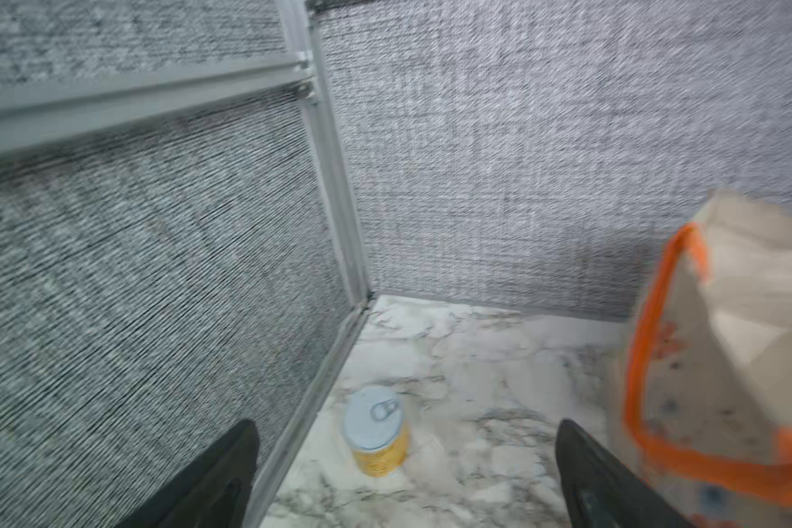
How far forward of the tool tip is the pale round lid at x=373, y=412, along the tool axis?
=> 180 mm.
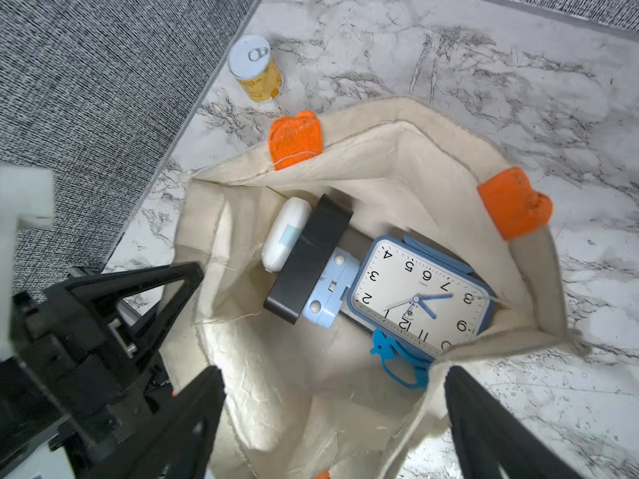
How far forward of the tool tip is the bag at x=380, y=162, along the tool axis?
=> 158 mm.
